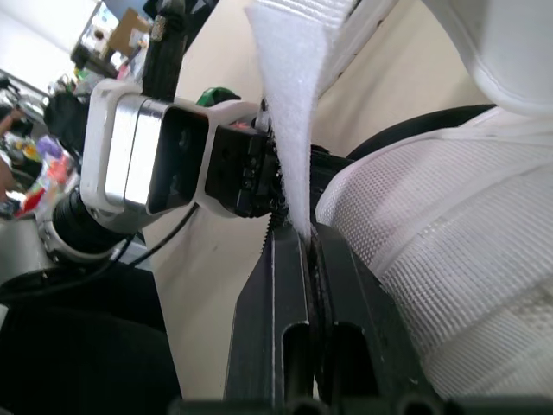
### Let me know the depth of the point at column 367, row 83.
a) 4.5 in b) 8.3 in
b

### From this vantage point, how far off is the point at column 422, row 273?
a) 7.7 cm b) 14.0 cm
a

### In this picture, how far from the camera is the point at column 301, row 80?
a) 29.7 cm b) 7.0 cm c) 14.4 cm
b

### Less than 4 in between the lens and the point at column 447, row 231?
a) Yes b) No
a

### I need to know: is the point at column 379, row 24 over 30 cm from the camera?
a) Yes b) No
b

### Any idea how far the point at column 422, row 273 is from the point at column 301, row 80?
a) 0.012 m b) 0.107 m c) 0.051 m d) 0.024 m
c

